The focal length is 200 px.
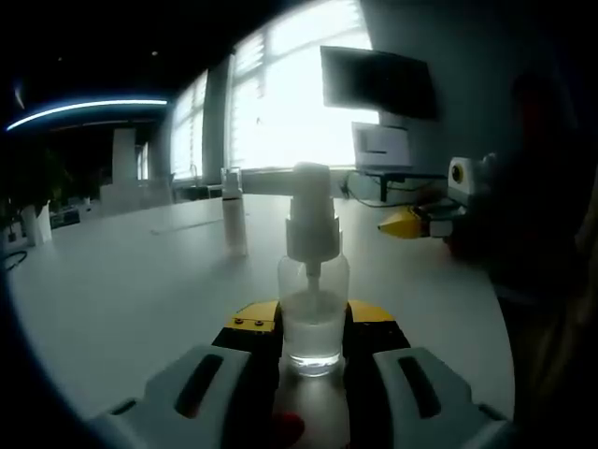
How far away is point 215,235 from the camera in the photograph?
370 mm

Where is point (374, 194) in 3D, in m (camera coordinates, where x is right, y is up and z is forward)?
(0.419, 0.142, 1.130)

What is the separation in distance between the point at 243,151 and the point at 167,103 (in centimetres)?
295.1

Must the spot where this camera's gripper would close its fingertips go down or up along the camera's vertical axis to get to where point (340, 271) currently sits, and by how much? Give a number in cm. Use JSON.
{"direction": "up", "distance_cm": 2.9}

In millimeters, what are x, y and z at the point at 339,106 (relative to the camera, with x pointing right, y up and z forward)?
(163, 507, 793)

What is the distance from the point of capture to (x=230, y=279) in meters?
0.201

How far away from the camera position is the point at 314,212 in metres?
0.071

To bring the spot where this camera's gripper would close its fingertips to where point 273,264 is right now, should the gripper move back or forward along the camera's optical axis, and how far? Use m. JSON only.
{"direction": "forward", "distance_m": 0.118}

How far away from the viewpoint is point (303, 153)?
1.518m

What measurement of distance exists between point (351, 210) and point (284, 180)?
120.5 centimetres

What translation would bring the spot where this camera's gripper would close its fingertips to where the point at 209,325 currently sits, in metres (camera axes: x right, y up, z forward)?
(-0.070, -0.033, 0.000)

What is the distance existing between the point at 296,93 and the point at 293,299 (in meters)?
1.726

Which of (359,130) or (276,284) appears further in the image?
(359,130)

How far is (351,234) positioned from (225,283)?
23.8cm

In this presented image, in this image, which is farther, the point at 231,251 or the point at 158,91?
the point at 158,91

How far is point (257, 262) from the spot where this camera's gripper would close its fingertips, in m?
0.135

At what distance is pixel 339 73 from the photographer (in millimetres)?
751

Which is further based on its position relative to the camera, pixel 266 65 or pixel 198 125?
pixel 198 125

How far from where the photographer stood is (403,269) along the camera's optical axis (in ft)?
0.673

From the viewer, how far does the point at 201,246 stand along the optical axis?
0.302m

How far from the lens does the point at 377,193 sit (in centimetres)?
111.9

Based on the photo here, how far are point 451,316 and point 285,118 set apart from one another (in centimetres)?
173.3

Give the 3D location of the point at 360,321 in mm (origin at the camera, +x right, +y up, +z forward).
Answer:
(26, -48, 81)

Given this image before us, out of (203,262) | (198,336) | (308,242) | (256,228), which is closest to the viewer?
(308,242)

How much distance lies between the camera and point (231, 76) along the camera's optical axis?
1.935 metres

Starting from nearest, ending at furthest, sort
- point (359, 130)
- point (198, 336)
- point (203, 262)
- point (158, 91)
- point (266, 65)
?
point (198, 336) → point (203, 262) → point (359, 130) → point (266, 65) → point (158, 91)

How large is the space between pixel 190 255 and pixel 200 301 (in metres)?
0.131
